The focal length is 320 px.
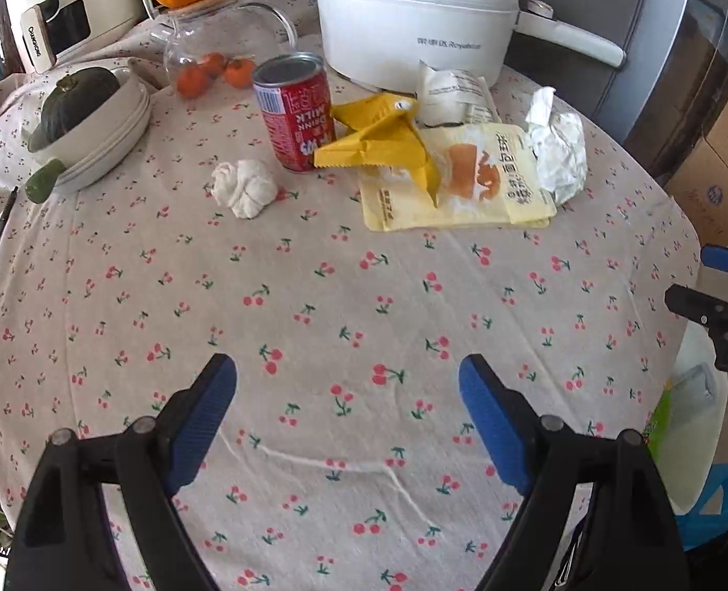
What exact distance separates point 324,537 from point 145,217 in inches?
10.25

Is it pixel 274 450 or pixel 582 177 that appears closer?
pixel 274 450

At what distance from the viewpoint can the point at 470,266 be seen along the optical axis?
20.3 centimetres

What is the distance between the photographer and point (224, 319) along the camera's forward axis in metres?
0.182

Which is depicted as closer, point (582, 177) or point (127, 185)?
point (582, 177)

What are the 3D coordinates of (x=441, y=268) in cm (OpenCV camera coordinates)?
(5.0, -1.7, 20.2)

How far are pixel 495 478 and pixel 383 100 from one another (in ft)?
0.866

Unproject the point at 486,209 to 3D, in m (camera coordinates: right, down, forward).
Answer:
(0.090, -0.062, 0.216)

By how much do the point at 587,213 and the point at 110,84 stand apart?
1.565 ft

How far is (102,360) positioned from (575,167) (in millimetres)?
362

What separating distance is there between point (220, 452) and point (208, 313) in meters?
0.085

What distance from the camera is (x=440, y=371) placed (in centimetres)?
17.4

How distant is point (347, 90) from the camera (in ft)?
0.926

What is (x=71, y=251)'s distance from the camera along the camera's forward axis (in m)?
0.196

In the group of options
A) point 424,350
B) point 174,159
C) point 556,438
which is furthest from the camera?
point 174,159

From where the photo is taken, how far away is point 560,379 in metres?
0.171

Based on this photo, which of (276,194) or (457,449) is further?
(276,194)

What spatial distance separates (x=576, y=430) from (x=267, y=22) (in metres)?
0.449

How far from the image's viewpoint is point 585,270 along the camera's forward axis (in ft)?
0.664

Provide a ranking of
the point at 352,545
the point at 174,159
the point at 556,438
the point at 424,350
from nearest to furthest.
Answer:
the point at 556,438, the point at 352,545, the point at 424,350, the point at 174,159

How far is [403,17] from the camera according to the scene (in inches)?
7.43

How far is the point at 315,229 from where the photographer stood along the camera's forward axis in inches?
8.36

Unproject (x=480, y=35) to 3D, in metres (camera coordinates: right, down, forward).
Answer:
(0.110, -0.228, 0.201)
